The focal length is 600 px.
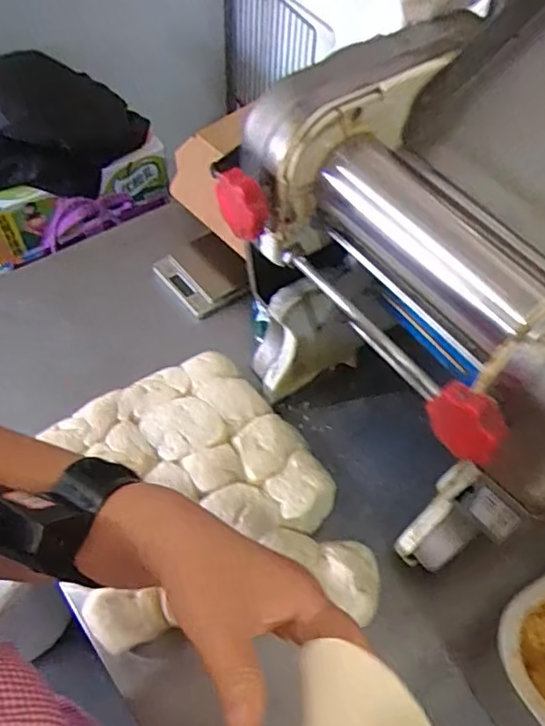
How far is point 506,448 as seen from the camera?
0.355m

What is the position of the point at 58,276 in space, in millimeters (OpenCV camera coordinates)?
(-268, -108, 768)

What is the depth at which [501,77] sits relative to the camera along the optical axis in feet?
1.507

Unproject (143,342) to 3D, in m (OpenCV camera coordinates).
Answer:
(-0.164, -0.025, 0.772)

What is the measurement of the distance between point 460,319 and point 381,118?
150 millimetres

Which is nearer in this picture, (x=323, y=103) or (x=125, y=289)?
(x=323, y=103)

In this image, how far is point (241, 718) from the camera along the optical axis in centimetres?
24.7

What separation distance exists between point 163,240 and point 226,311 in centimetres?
13.6

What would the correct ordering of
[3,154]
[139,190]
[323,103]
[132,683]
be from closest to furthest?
[323,103]
[132,683]
[3,154]
[139,190]

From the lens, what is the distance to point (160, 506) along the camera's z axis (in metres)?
0.326

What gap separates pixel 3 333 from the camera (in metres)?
0.773

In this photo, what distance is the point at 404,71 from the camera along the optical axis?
42.7cm

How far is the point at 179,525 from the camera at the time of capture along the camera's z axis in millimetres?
315

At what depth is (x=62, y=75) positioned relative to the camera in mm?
1014

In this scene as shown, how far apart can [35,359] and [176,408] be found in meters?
0.290

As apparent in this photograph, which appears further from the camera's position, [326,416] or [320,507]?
[326,416]

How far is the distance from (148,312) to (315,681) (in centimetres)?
58.3

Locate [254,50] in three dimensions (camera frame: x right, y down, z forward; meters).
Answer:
(-0.040, -0.690, 1.397)

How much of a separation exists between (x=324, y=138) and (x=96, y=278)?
450mm

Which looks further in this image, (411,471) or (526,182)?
(411,471)

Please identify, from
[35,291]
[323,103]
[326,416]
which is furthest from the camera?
[35,291]

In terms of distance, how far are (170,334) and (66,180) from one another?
1.343 ft

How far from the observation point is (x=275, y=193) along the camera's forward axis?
42.8 cm
